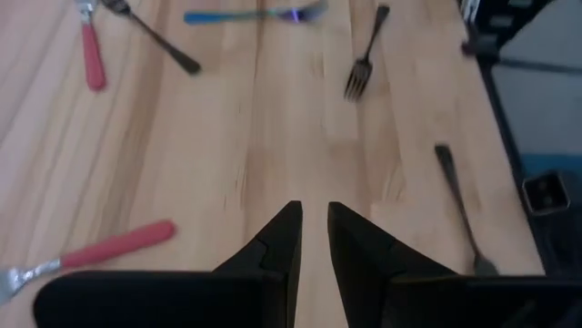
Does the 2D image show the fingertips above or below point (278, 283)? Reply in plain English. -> The fingertips appear above point (278, 283) in the 2D image.
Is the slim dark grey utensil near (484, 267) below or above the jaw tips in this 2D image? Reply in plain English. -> The slim dark grey utensil near (484, 267) appears below the jaw tips in the 2D image.
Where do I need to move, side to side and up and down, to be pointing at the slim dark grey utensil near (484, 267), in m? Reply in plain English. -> The horizontal and vertical correction to target the slim dark grey utensil near (484, 267) is 0.194 m right and 0.152 m down.
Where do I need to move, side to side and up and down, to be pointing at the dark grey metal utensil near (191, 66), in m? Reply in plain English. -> The horizontal and vertical correction to target the dark grey metal utensil near (191, 66) is 0.141 m left and 0.047 m up.
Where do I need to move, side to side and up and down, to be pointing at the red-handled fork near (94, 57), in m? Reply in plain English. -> The horizontal and vertical correction to target the red-handled fork near (94, 57) is 0.257 m left and 0.059 m up.
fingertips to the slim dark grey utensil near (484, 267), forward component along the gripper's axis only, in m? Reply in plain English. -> The fingertips would draw level with the slim dark grey utensil near (484, 267) after a forward move of 0.161 m.
